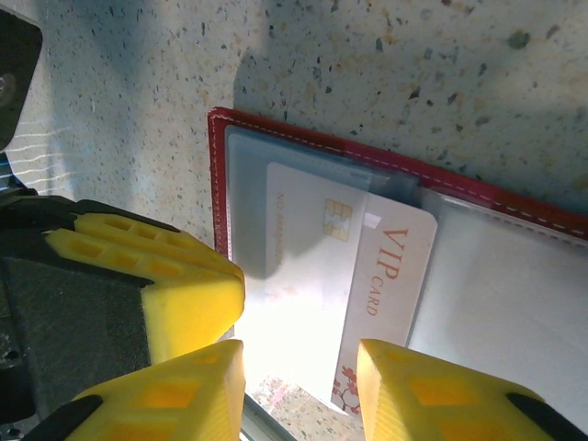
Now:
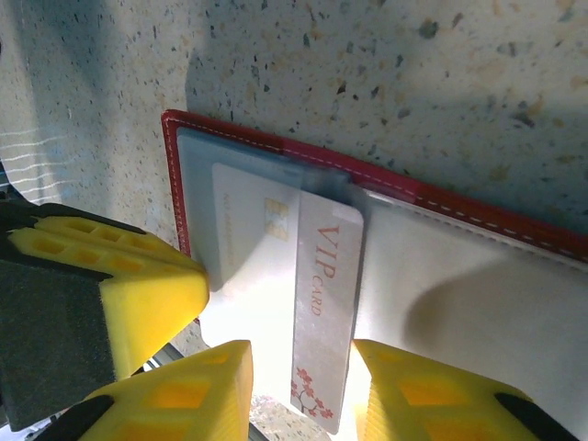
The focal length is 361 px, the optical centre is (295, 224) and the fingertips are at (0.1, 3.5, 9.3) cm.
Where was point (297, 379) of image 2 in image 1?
[341, 378]
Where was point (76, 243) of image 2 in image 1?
[113, 245]
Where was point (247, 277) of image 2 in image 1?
[297, 277]
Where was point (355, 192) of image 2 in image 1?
[427, 196]
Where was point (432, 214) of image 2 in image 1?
[512, 219]
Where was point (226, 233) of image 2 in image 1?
[276, 232]
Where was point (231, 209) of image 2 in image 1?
[286, 208]
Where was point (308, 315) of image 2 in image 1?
[362, 315]
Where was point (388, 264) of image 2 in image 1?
[457, 266]
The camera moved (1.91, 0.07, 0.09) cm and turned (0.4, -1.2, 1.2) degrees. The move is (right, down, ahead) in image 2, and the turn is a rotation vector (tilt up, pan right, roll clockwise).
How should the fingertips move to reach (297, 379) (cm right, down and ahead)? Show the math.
Match in image 1: (341, 378)
Lens distortion: small
With the camera's turn undone = (341, 378) rotated by (-0.4, 1.2, -1.2) degrees = (352, 380)
Parallax in x = 352 − 297 = 55 px
Pixels from centre = 352 − 295 = 57 px
Depth = (focal length × move right − pixels from centre × move ahead) / parallax = (361 × 1.91 − 57 × 0.09) / 55 = (689.51 − 5.13) / 55 = 684.38 / 55 = 12.4 cm
Right of the camera = (x − centre x) × depth / focal length = (297 − 295) × 12.4 / 361 = 0.1 cm
Down from the camera = (y − centre y) × depth / focal length = (379 − 224) × 12.4 / 361 = 5.3 cm
From the fingertips = (right, down, depth) − fingertips = (0.1, 5.3, 12.4) − (0.1, 3.5, 9.3) = (0.0, 1.8, 3.1) cm
Would closing now pinch that exact spot? no
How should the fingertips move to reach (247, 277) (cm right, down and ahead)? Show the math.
Match in image 1: (297, 277)
Lens distortion: small
With the camera's turn undone = (297, 277) rotated by (-0.4, 1.2, -1.2) degrees = (306, 279)
Parallax in x = 306 − 247 = 59 px
Pixels from centre = 306 − 295 = 11 px
Depth = (focal length × move right − pixels from centre × move ahead) / parallax = (361 × 1.91 − 11 × 0.09) / 59 = (689.51 − 0.99) / 59 = 688.52 / 59 = 11.7 cm
Right of the camera = (x − centre x) × depth / focal length = (247 − 295) × 11.7 / 361 = -1.6 cm
Down from the camera = (y − centre y) × depth / focal length = (277 − 224) × 11.7 / 361 = 1.7 cm
From the fingertips = (right, down, depth) − fingertips = (-1.6, 1.7, 11.7) − (0.1, 3.5, 9.3) = (-1.7, -1.8, 2.4) cm
Would closing now pinch that exact spot? no
